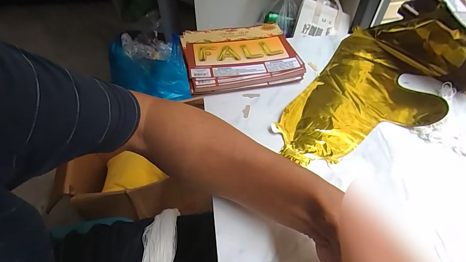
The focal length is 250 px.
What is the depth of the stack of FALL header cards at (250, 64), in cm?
47.0
